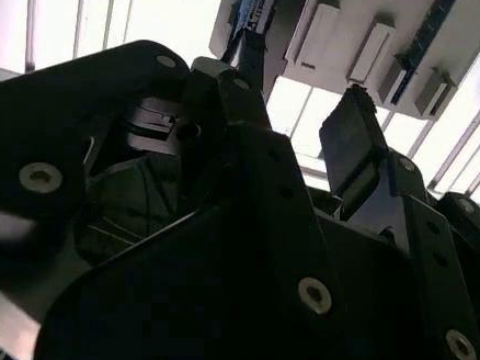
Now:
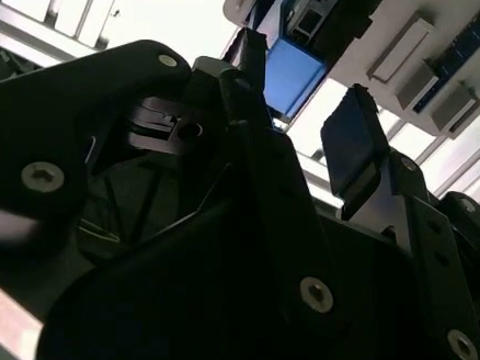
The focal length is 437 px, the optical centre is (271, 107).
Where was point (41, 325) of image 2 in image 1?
on the gripper
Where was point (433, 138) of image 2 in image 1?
[424, 124]
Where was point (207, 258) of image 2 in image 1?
on the gripper
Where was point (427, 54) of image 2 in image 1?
[396, 50]
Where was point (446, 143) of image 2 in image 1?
[433, 126]
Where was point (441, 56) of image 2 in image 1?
[408, 50]
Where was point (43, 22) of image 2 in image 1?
hidden
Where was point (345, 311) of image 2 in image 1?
on the gripper
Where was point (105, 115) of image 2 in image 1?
on the gripper
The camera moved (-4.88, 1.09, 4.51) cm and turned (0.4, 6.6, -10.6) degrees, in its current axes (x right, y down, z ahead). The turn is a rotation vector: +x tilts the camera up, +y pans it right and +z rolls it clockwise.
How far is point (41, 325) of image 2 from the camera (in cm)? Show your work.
Match in image 1: it moves with the camera, so can't triangulate
Depth ≈ 5.6 cm
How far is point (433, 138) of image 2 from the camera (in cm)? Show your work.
Match in image 1: (424, 124)
Lens distortion: small
With the camera's turn undone = (424, 124) rotated by (-0.4, -6.6, 10.6) degrees = (364, 149)
Parallax in x = 364 − 433 = -69 px
Pixels from centre = 364 − 271 = 93 px
Depth = (focal length × move right − pixels from centre × move ahead) ÷ parallax = (437 × (-4.88) − 93 × 4.51) ÷ (-69) = (-2132.56 − 419.43) ÷ (-69) = -2551.99 ÷ (-69) = 37.0 cm
